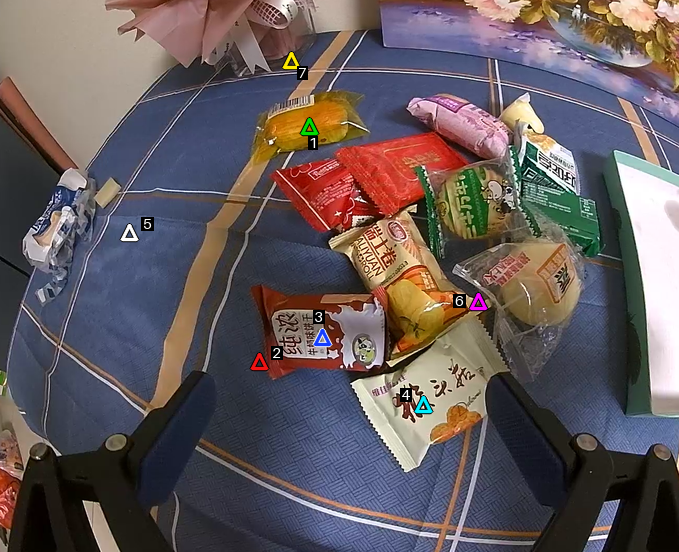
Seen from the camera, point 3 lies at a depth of 18.3 centimetres.
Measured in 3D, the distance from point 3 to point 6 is 9.3 centimetres.
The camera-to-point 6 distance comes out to 17.2 centimetres.
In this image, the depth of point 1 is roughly 26.8 centimetres.
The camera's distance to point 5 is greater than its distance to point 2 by 9.2 centimetres.
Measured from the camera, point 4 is 16.5 centimetres away.
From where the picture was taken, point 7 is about 38.8 centimetres away.
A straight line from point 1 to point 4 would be 24.4 centimetres long.
